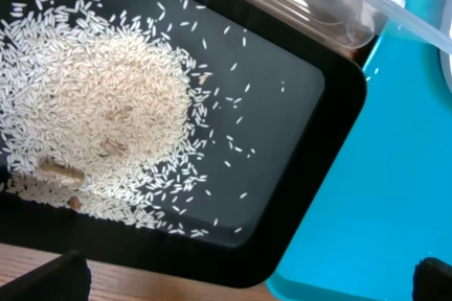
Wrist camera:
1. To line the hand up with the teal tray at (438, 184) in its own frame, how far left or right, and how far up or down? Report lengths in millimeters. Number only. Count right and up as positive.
[188, -110]
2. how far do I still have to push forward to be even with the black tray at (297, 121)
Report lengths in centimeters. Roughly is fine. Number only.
18
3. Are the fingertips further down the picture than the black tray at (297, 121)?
yes
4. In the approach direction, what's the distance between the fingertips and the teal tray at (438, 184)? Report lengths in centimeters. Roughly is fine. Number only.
22
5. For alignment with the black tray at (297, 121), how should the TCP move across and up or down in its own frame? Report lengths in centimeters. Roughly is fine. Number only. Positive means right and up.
[4, -3]
